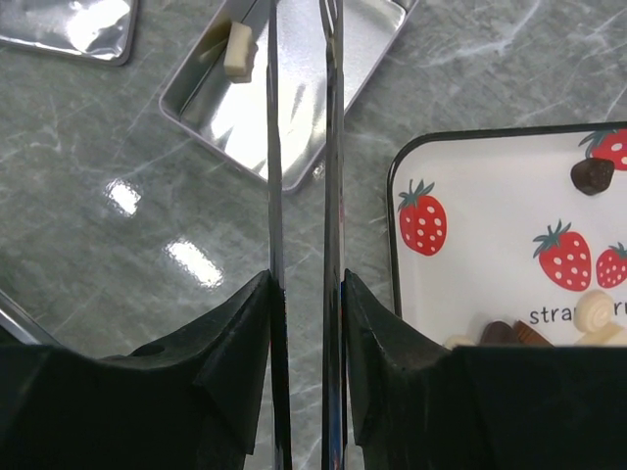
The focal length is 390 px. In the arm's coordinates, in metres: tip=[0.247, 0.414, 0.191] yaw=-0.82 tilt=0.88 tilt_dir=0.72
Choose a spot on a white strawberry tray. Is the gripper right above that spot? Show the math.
White strawberry tray: at (497, 239)
Where the gripper would land: (307, 254)
Error right in the image ≈ 0.164 m
Error up in the image ≈ 0.013 m
Image right, in the arm's axes = (cos(yaw), sin(yaw)) = (cos(-0.82), sin(-0.82)) = (0.682, -0.731)
Image up, in the arm's axes = (-sin(yaw), cos(yaw)) = (0.731, 0.682)
Move = error right × image right + error up × image up = 0.164 × (0.682, -0.731) + 0.013 × (0.731, 0.682) = (0.121, -0.111) m
Goal = tip + move = (0.247, 0.414) + (0.121, -0.111) = (0.368, 0.303) m
Length of the move = √(0.121² + (-0.111)²) = 0.164 m
Lined up (within 0.02 m)? 0.164 ≥ 0.02, so no
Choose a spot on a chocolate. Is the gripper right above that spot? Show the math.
Chocolate: at (591, 175)
Where the gripper would land: (307, 254)
Error right in the image ≈ 0.241 m
Error up in the image ≈ 0.068 m
Image right, in the arm's axes = (cos(yaw), sin(yaw)) = (cos(-0.82), sin(-0.82)) = (0.682, -0.731)
Image up, in the arm's axes = (-sin(yaw), cos(yaw)) = (0.731, 0.682)
Move = error right × image right + error up × image up = 0.241 × (0.682, -0.731) + 0.068 × (0.731, 0.682) = (0.214, -0.130) m
Goal = tip + move = (0.247, 0.414) + (0.214, -0.130) = (0.461, 0.284) m
Length of the move = √(0.214² + (-0.130)²) = 0.250 m
Lined up (within 0.02 m)? 0.250 ≥ 0.02, so no
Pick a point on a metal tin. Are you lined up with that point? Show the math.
Metal tin: at (92, 29)
Where the gripper would land: (307, 254)
Error right in the image ≈ -0.176 m
Error up in the image ≈ 0.184 m
Image right, in the arm's axes = (cos(yaw), sin(yaw)) = (cos(-0.82), sin(-0.82)) = (0.682, -0.731)
Image up, in the arm's axes = (-sin(yaw), cos(yaw)) = (0.731, 0.682)
Move = error right × image right + error up × image up = -0.176 × (0.682, -0.731) + 0.184 × (0.731, 0.682) = (0.014, 0.254) m
Goal = tip + move = (0.247, 0.414) + (0.014, 0.254) = (0.261, 0.668) m
Length of the move = √(0.014² + 0.254²) = 0.254 m
Lined up (within 0.02 m)? 0.254 ≥ 0.02, so no
